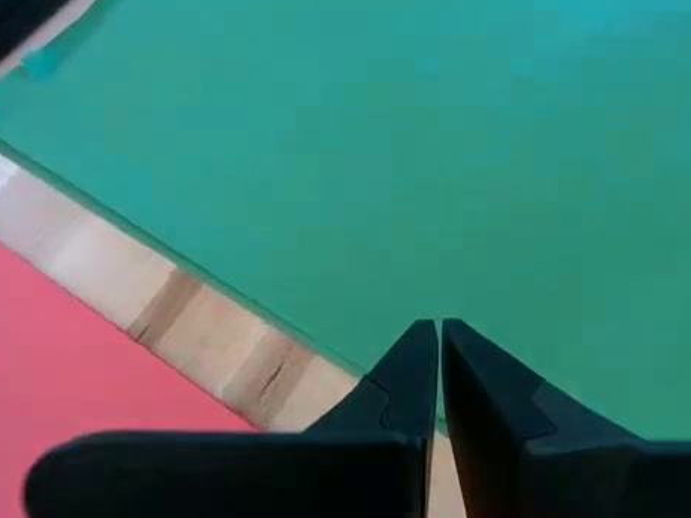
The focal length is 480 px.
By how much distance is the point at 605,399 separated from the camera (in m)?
0.149

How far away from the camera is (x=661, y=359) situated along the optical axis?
150 mm

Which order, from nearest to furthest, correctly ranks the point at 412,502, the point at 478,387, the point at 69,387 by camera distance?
the point at 412,502 < the point at 478,387 < the point at 69,387

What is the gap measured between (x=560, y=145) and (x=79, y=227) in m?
0.196

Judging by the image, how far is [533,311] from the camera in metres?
0.163

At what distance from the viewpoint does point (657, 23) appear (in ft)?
0.670

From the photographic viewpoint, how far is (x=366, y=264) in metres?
0.179

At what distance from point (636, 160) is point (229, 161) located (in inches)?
6.48

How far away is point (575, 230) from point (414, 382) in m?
0.129

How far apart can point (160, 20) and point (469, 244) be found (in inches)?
7.44

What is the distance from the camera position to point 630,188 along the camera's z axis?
0.175 metres

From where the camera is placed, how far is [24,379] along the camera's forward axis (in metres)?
0.182

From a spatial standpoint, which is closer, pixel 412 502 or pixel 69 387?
pixel 412 502

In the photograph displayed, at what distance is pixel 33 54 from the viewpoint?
24.7 centimetres

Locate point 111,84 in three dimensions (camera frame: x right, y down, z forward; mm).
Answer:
(-107, -80, 233)

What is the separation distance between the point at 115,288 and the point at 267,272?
0.058m

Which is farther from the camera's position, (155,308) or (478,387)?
(155,308)

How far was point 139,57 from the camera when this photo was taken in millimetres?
238

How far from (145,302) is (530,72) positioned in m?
0.183

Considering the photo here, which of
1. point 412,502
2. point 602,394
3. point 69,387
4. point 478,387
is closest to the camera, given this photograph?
point 412,502

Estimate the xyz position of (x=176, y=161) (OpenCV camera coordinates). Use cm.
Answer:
(-7.0, -4.1, 21.0)

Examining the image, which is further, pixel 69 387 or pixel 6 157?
pixel 6 157

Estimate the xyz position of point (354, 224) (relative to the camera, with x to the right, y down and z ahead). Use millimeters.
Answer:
(4, -13, 187)
